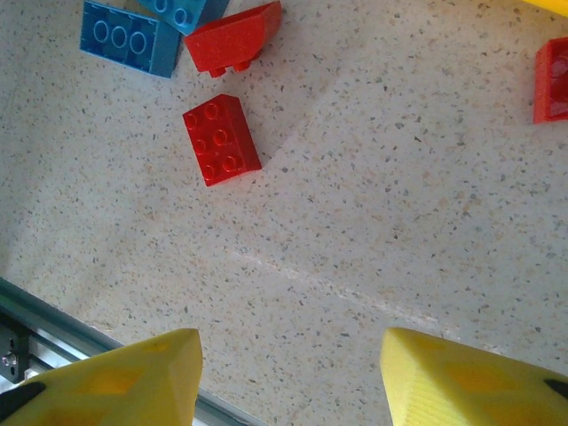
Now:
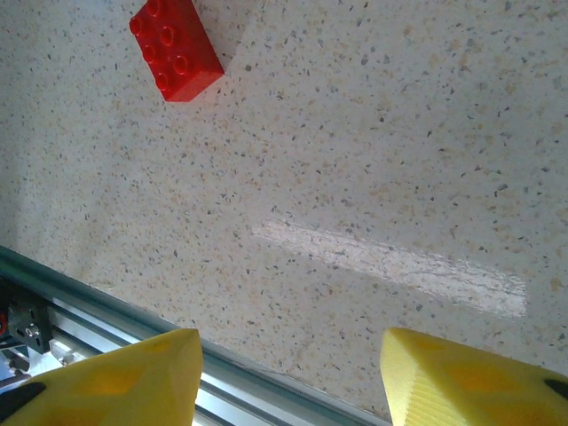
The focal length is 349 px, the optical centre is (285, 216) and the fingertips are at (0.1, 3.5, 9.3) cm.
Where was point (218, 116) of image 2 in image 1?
[250, 202]
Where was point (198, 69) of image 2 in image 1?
[243, 169]
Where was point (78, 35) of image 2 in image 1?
[119, 101]
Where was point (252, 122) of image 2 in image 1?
[281, 214]
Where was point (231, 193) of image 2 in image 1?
[251, 268]
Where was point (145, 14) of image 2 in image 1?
[202, 114]
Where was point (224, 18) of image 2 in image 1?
[269, 125]
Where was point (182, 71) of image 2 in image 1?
[229, 169]
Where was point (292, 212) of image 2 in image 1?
[307, 295]
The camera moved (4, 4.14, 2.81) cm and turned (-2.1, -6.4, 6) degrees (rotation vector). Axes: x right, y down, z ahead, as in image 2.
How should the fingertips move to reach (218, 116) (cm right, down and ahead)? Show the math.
Match in image 1: (250, 202)
Lens distortion: small
Without the rotation = (250, 202) rotated by (2.1, 6.4, -6) degrees = (287, 191)
Parallax in y = 191 − 116 = 75 px
Pixels from centre = 191 − 216 = -25 px
Depth = (focal length × move down − pixels from centre × move ahead) / parallax = (349 × 4.14 − (-25) × 2.81) / 75 = (1444.86 − (-70.25)) / 75 = 1515.11 / 75 = 20.2 cm
Right of the camera = (x − centre x) × depth / focal length = (218 − 285) × 20.2 / 349 = -3.9 cm
Down from the camera = (y − centre y) × depth / focal length = (116 − 216) × 20.2 / 349 = -5.8 cm
Offset = (right, down, depth) − fingertips = (-3.9, -5.8, 20.2) − (0.1, 3.5, 9.3) = (-4.0, -9.3, 10.9) cm
Is that point where the fingertips would close? no
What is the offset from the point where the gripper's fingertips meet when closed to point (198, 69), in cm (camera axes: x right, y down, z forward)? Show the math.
Match in image 1: (243, 169)
Lens distortion: small
Without the rotation = (243, 169) rotated by (2.1, 6.4, -6) degrees = (277, 159)
Parallax in y = 159 − 69 = 90 px
Pixels from centre = 159 − 216 = -57 px
Depth = (focal length × move down − pixels from centre × move ahead) / parallax = (349 × 4.14 − (-57) × 2.81) / 90 = (1444.86 − (-160.17)) / 90 = 1605.03 / 90 = 17.8 cm
Right of the camera = (x − centre x) × depth / focal length = (198 − 285) × 17.8 / 349 = -4.4 cm
Down from the camera = (y − centre y) × depth / focal length = (69 − 216) × 17.8 / 349 = -7.5 cm
Offset = (right, down, depth) − fingertips = (-4.4, -7.5, 17.8) − (0.1, 3.5, 9.3) = (-4.5, -11.0, 8.5) cm
Is that point where the fingertips would close? no
